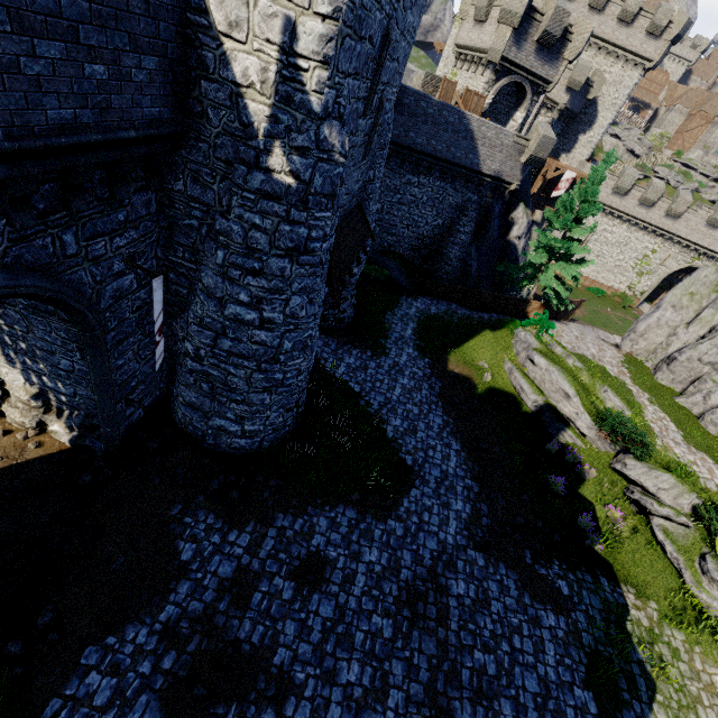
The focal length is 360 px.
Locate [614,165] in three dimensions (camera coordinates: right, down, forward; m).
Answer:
(44.92, -34.06, 63.19)

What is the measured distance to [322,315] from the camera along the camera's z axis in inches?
711

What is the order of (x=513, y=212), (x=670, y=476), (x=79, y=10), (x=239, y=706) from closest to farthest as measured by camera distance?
1. (x=79, y=10)
2. (x=239, y=706)
3. (x=670, y=476)
4. (x=513, y=212)

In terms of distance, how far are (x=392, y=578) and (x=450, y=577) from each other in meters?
1.90

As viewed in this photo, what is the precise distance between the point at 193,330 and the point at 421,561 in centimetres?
955

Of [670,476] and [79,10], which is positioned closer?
[79,10]

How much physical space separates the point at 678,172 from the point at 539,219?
38.6m

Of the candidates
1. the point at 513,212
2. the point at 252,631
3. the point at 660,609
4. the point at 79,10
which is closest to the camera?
the point at 79,10

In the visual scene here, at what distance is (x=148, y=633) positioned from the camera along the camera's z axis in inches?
311

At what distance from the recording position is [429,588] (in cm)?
1046

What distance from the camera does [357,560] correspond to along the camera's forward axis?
10445mm

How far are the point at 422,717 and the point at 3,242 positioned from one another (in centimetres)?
1228

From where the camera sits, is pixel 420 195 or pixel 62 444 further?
pixel 420 195

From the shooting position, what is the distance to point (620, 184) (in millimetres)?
36000

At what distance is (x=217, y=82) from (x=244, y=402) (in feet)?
25.4

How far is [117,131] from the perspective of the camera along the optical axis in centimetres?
595

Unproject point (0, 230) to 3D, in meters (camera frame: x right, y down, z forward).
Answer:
(-5.32, -1.91, 5.32)

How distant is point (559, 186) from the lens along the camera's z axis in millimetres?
38375

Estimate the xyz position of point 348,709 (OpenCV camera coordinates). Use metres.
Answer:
(-0.24, 7.79, 7.97)

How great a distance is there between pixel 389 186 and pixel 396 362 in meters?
12.1

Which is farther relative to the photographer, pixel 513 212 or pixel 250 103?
pixel 513 212

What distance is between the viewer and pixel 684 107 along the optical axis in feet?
215

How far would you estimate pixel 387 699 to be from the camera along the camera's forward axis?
823 cm
